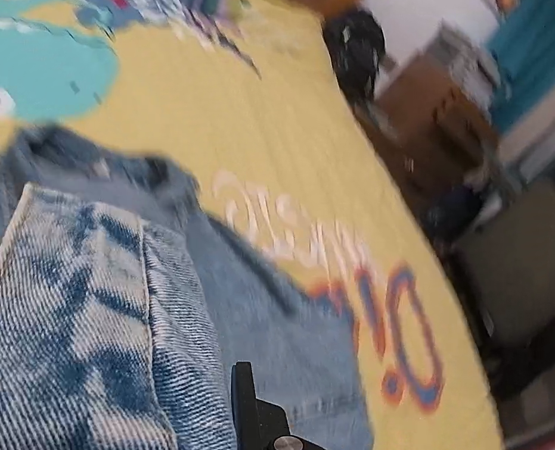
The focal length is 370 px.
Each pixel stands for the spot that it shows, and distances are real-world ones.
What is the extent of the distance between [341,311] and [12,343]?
38.1cm

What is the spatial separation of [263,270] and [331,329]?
0.093 metres

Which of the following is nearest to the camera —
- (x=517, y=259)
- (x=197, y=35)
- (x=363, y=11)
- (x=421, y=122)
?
(x=197, y=35)

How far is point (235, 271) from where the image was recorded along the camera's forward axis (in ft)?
1.104

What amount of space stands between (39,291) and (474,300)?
1.314 metres

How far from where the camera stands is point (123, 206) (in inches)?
11.68

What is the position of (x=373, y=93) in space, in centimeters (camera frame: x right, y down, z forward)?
(43.7, -59.1, 153.0)

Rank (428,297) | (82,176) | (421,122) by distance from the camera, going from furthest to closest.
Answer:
1. (421,122)
2. (428,297)
3. (82,176)

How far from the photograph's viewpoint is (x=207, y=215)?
1.131 feet

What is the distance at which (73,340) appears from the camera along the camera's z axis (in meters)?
0.054

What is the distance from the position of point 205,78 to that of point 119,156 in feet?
1.124

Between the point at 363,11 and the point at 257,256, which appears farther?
the point at 363,11

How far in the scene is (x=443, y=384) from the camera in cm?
44.2

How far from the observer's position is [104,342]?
2.28 inches

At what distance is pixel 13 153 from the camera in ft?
0.852

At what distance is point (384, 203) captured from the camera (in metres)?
0.714

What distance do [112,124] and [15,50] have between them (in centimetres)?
21.4

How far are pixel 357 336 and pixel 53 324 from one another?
0.379 metres

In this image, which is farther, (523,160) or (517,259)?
(523,160)

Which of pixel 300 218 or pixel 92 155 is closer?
pixel 92 155

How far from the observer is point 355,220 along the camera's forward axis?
1.889 feet

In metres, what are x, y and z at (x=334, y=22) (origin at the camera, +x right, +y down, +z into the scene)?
(0.273, -0.883, 1.414)

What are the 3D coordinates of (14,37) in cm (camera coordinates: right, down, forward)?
(-37.2, -30.5, 39.5)
